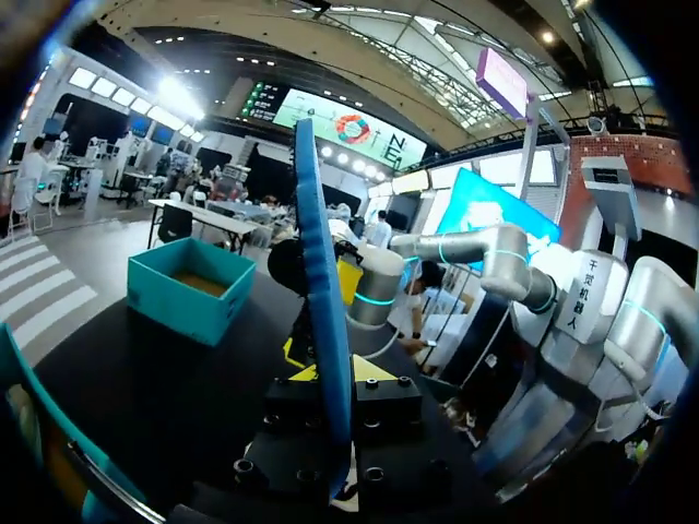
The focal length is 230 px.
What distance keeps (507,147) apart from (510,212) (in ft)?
11.517

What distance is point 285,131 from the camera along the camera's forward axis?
589.4cm

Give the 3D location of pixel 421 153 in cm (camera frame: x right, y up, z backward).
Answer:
(212.4, 329.1, -585.0)

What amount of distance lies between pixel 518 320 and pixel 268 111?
7502 millimetres

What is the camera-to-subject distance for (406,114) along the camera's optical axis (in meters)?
4.848

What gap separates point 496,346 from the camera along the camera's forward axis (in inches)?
68.16

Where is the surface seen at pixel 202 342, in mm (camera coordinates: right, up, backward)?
(-354, -183, -465)

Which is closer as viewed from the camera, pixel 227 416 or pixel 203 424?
pixel 203 424

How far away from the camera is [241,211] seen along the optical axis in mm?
3059

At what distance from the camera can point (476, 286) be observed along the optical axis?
109.76 inches

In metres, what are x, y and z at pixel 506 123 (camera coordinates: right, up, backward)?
(3.270, 2.957, -3.214)

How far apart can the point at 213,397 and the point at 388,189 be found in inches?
249.89

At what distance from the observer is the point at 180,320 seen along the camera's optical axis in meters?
0.443

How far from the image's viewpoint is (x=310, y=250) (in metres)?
0.064

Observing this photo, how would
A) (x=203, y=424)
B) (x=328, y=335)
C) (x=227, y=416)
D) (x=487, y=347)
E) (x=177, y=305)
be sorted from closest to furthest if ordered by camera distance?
(x=328, y=335) → (x=203, y=424) → (x=227, y=416) → (x=177, y=305) → (x=487, y=347)

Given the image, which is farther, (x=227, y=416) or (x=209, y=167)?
(x=209, y=167)

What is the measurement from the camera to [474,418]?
1512mm

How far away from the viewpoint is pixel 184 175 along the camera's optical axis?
4.919 m

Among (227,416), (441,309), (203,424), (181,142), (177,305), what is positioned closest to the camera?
(203,424)

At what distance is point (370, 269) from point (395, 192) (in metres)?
6.001

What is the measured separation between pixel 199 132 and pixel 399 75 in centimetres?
614.4

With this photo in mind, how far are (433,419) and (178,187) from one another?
706.9cm

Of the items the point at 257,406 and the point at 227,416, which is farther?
the point at 257,406
